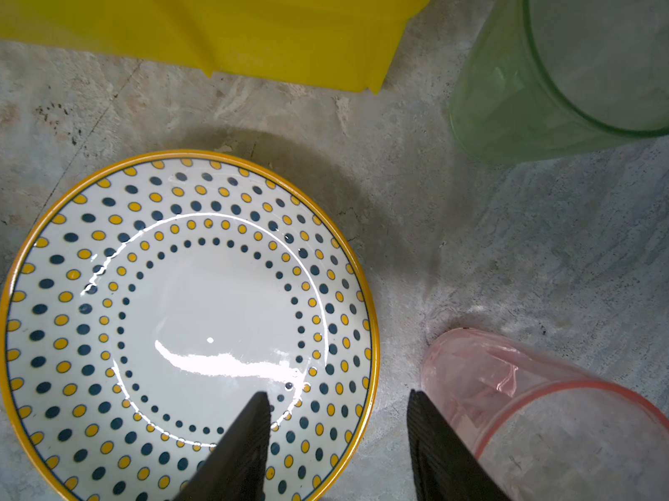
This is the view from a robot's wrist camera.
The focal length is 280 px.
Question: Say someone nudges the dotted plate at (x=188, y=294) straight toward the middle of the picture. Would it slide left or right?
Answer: right

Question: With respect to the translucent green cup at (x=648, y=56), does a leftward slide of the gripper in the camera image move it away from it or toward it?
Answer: away from it

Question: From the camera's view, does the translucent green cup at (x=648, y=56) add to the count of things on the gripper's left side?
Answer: no

